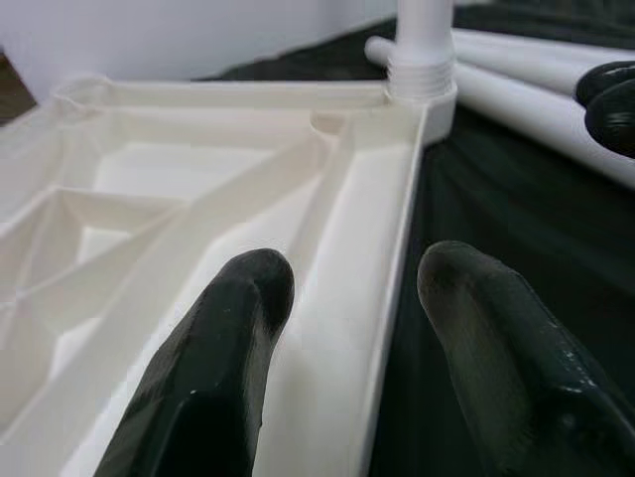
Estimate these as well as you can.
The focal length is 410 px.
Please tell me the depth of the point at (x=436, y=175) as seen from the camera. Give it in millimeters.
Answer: 267 mm.
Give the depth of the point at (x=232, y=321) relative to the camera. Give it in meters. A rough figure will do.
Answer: 0.07 m.
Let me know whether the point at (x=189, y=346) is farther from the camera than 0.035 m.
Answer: Yes.
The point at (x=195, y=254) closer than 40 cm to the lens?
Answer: Yes.
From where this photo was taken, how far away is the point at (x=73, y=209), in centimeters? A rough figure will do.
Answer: 24 cm.
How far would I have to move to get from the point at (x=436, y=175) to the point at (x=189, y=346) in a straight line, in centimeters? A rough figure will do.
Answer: 23 cm.
